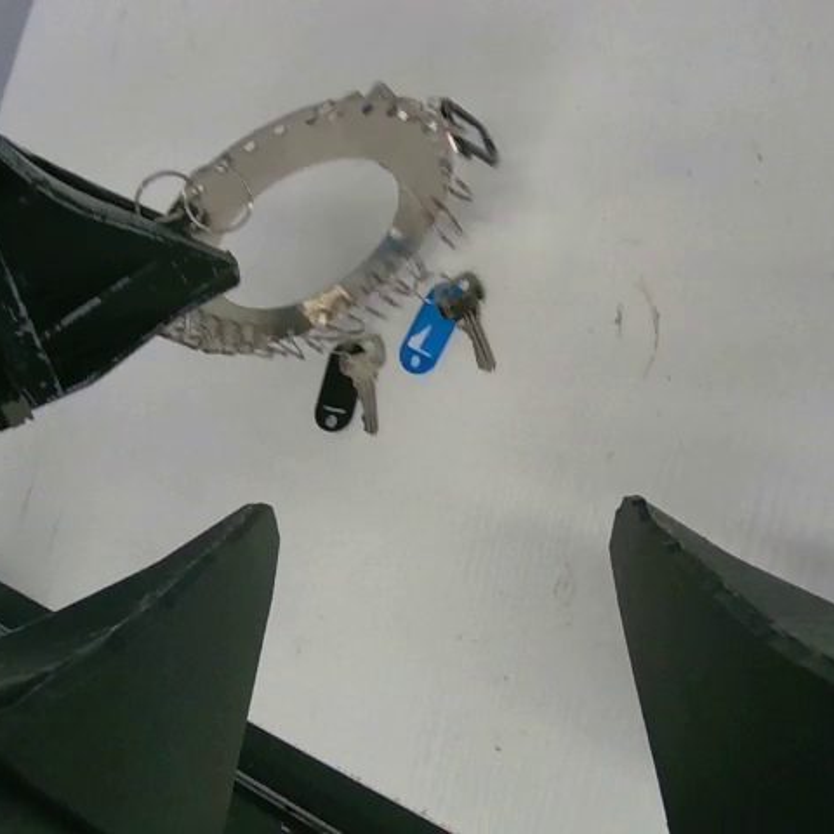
> how far is the small blue-capped key near x=430, y=330 in front of gripper along the direction its pointing
Reply in plain English.
Measured along the approach axis, the fingertips are short of the small blue-capped key near x=430, y=330 by 196 mm.
> Please say distance from gripper finger tip until the silver key near x=364, y=360. Reply in plain English.
The silver key near x=364, y=360 lies roughly 252 mm from the fingertips.
> Which way is the small blue-capped key near x=430, y=330 from the fingertips, left or right, and how far? Reply in plain English.
The TCP must translate sideways to align with the small blue-capped key near x=430, y=330, by 9 mm to the left.
